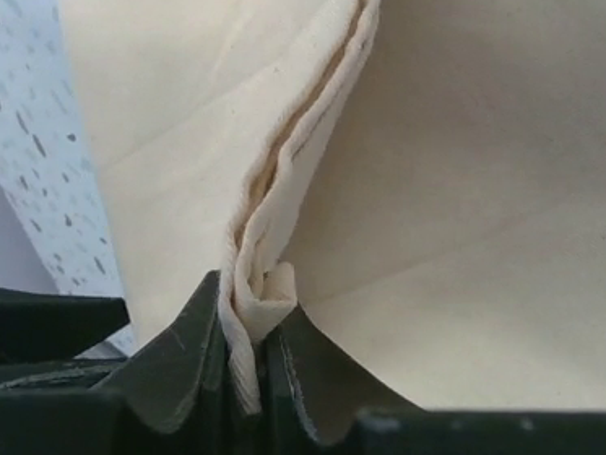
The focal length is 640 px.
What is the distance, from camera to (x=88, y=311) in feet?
0.902

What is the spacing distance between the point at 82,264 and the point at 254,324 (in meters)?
0.512

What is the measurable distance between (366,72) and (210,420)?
0.438 ft

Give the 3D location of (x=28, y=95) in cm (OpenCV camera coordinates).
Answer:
(-19.7, -9.5, 44.2)

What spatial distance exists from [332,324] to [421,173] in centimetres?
7.5

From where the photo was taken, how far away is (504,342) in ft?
0.715

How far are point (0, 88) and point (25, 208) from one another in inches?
6.99

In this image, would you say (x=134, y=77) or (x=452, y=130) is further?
(x=134, y=77)

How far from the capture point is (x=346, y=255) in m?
0.233

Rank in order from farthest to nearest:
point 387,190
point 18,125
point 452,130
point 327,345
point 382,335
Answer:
point 18,125, point 382,335, point 387,190, point 452,130, point 327,345

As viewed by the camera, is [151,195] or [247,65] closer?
[247,65]

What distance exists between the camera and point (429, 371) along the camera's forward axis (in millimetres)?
241

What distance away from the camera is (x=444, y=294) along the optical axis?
0.222 m

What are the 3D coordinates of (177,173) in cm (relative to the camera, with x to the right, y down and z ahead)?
(-5.0, -2.2, 25.1)

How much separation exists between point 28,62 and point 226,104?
0.250m

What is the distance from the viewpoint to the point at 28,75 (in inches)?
16.51

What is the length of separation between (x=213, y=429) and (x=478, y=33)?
12.7 centimetres

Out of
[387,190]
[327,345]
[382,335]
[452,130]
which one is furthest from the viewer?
[382,335]

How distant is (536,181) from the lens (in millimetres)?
186

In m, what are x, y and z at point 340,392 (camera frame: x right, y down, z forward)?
(0.005, 0.021, 0.082)

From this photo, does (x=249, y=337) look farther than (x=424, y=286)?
No

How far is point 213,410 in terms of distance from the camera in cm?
9.0

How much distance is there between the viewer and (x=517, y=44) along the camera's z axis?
0.166m
